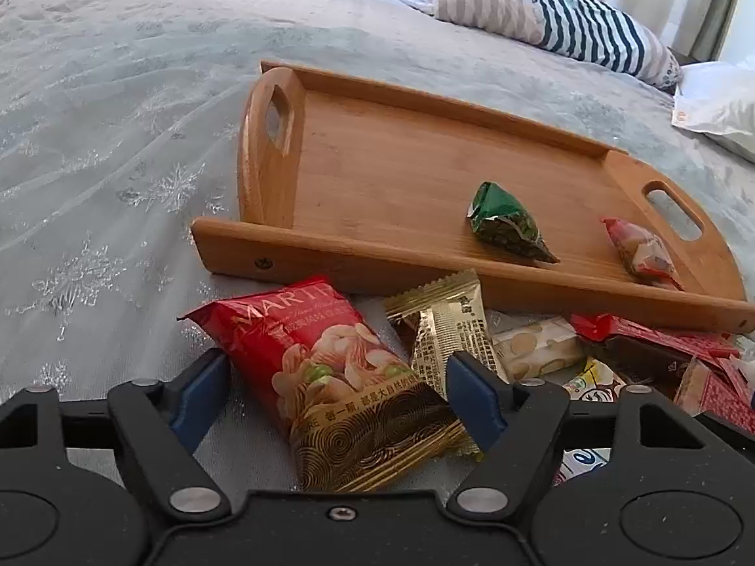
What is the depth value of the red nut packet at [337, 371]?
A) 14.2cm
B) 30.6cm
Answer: A
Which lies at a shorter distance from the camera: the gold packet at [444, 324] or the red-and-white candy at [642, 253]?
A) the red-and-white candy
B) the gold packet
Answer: B
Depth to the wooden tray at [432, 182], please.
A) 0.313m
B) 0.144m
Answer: A
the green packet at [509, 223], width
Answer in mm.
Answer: 26mm
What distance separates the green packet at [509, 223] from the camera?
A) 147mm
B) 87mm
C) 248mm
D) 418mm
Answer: C
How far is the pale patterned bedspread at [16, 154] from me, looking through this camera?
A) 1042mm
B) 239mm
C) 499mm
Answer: B
